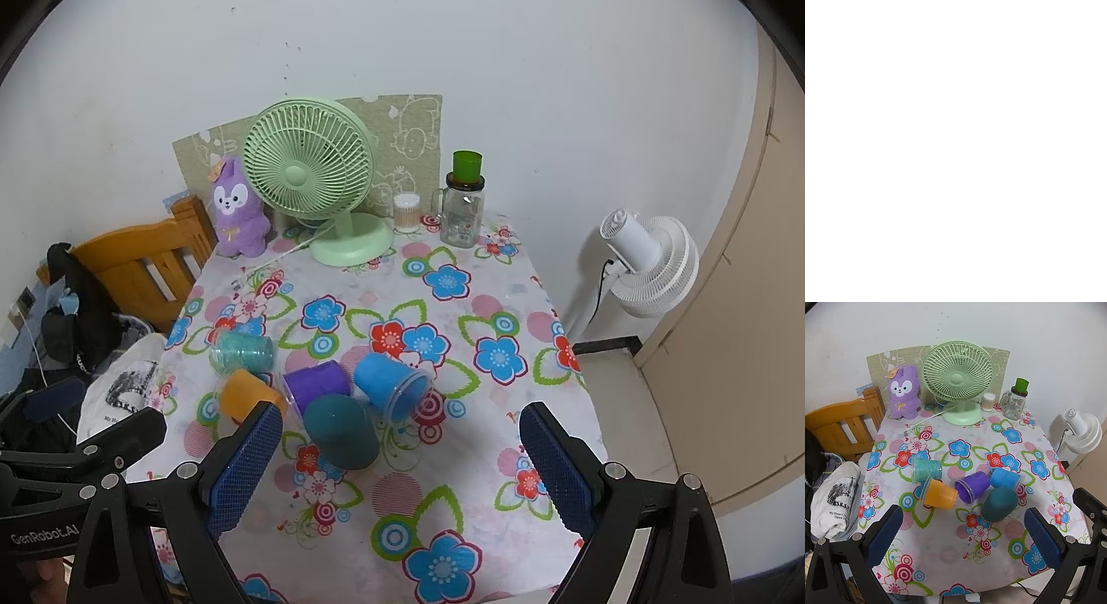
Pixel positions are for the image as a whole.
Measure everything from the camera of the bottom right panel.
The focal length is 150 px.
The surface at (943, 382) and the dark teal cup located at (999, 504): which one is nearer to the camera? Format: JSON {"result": "dark teal cup located at (999, 504)"}
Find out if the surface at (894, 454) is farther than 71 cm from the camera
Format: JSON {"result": false}
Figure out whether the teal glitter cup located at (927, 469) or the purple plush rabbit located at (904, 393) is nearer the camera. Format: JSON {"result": "teal glitter cup"}
